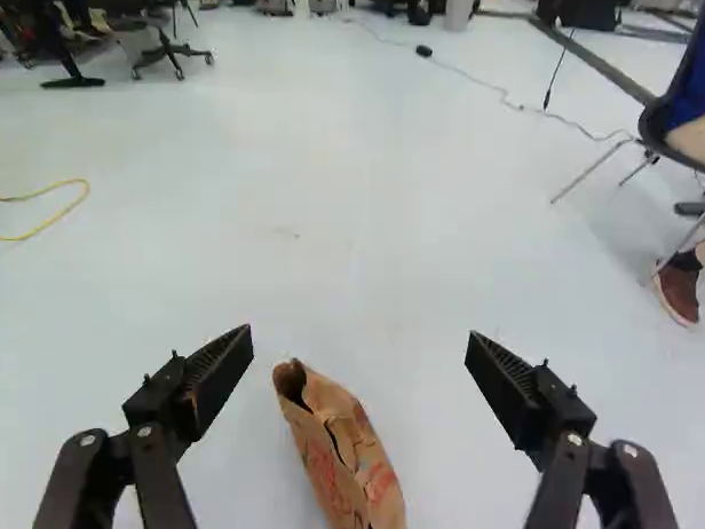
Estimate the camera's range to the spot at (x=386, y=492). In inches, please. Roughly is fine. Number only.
18

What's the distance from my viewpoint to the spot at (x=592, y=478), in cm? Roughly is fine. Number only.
10

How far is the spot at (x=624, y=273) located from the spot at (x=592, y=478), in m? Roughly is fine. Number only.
1.47

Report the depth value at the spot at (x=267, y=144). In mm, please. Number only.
1680

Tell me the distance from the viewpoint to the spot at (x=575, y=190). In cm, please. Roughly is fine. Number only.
146

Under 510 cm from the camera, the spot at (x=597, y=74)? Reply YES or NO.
YES

